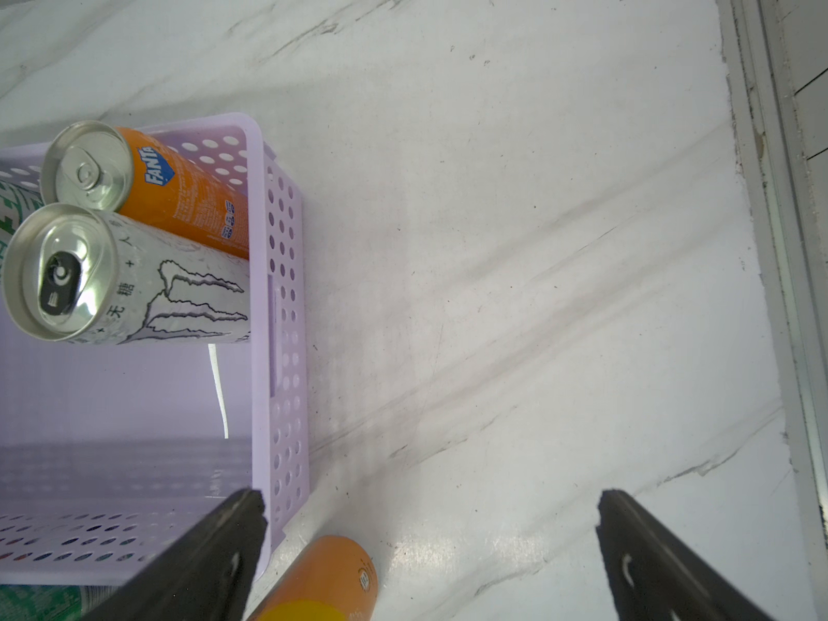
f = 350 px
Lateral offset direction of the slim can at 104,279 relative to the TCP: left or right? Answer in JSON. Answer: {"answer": "left"}
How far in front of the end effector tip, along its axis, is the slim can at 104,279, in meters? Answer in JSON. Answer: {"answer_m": 0.069}
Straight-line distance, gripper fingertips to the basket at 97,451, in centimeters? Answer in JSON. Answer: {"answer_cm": 35.1}
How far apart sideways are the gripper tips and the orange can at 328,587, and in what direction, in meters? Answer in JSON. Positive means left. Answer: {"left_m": 0.062}
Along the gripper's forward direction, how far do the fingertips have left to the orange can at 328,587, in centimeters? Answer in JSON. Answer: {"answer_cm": 5.2}
